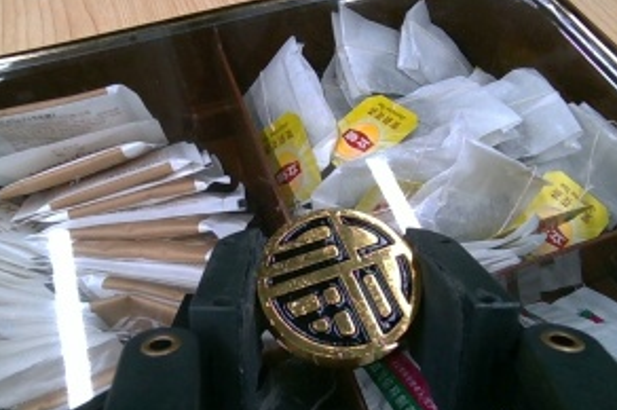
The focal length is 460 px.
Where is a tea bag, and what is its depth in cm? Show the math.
Pixel: (5, 132)
Edge pixels: (44, 101), (52, 143)
Span in the image = √((52 - 44)² + (143 - 101)²) = 43 px
Physical span ≈ 1.4 cm
Depth = focal length · physical span / span in the image = 460 · 1.4 / 43 = 15.0 cm
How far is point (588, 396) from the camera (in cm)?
5.6
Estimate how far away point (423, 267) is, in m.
0.08
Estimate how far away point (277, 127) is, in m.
0.17
